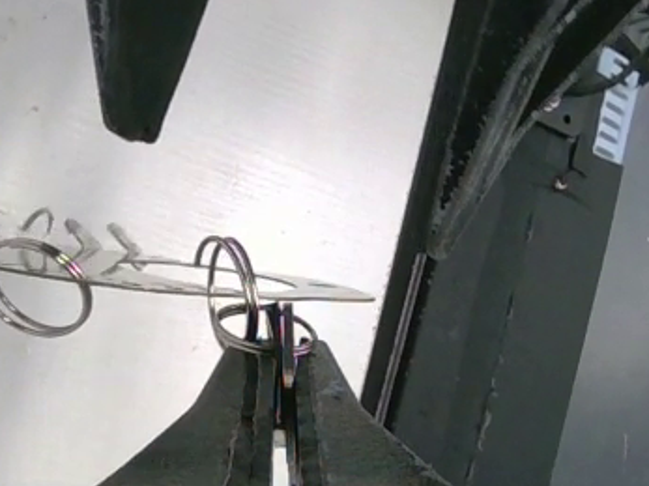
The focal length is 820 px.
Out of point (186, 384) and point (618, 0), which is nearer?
point (618, 0)

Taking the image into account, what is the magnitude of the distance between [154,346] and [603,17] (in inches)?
12.19

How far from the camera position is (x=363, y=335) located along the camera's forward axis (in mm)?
466

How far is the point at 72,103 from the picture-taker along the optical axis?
393mm

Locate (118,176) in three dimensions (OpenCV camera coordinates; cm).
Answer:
(-10.3, -3.3, 40.3)

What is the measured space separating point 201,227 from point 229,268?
1.03 inches

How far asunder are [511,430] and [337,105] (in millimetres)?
232

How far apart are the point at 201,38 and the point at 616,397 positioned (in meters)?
0.36

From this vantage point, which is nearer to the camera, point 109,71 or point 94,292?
point 109,71

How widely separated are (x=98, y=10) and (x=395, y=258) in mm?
340

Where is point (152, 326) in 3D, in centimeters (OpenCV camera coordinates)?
(-8.8, 4.2, 41.0)

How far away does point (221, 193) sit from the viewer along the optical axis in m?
0.43

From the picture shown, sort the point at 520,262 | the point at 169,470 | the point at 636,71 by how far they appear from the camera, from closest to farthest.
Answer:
1. the point at 169,470
2. the point at 520,262
3. the point at 636,71

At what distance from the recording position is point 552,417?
1.743 feet

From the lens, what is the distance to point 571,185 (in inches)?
21.11

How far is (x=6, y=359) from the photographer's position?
379mm

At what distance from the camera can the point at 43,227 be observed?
387mm

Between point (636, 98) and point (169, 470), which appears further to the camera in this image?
point (636, 98)

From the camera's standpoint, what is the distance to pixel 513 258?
0.52 metres

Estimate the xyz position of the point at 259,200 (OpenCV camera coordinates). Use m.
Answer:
(-0.036, -0.022, 0.437)

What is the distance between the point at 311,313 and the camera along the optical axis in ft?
1.48

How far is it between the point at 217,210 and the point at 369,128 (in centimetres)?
10.4

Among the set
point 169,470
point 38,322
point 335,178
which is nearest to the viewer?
point 169,470
